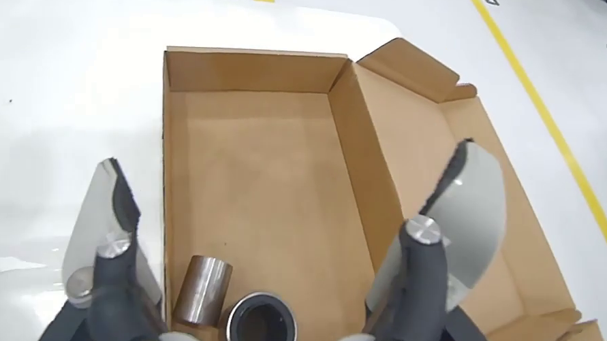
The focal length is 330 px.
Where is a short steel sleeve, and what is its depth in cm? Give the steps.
Position in the image: (204, 289)
Edges: (182, 286), (224, 297)
Apparent size = √((224 − 182)² + (297 − 286)²) = 43 px
True size ≈ 3.5 cm
Distance from the camera = focal length × true size ÷ apparent size = 330 × 3.5 ÷ 43 = 26.9 cm
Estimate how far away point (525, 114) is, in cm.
139.1
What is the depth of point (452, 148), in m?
0.440
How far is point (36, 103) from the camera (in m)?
0.339
